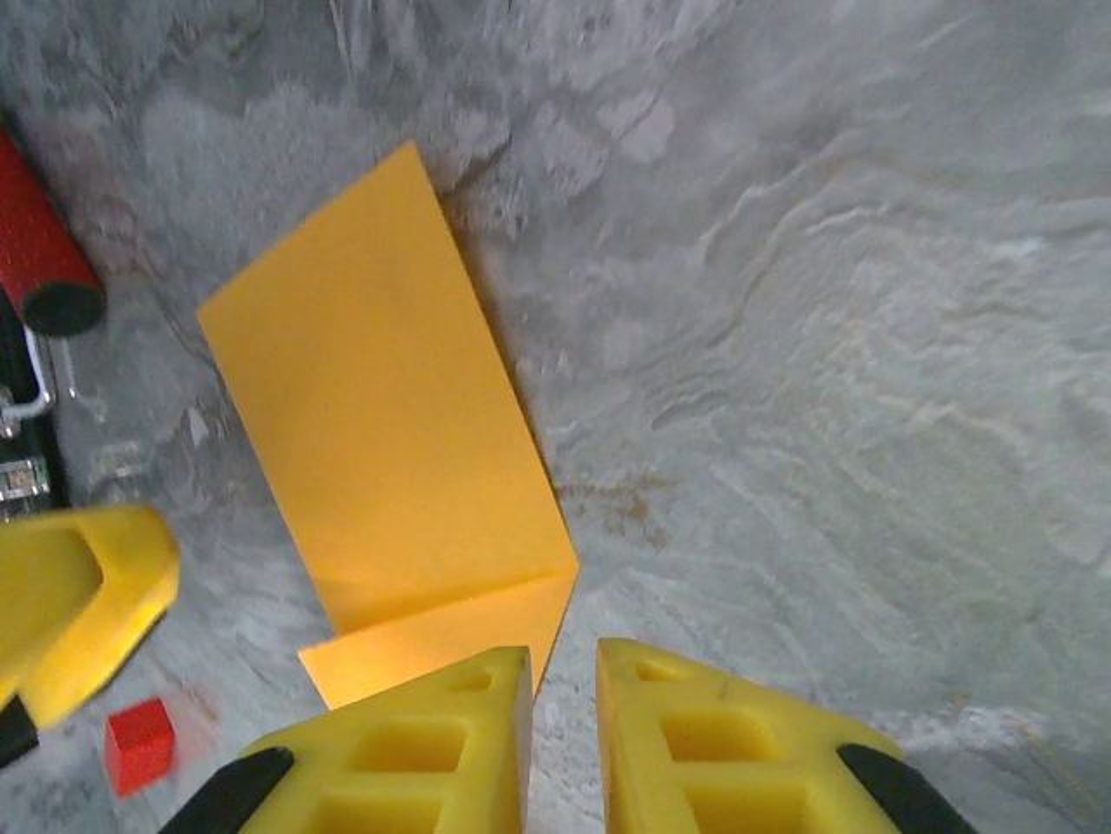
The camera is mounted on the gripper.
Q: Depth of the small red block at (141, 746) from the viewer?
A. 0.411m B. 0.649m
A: A
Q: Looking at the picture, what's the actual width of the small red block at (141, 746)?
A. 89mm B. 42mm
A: B
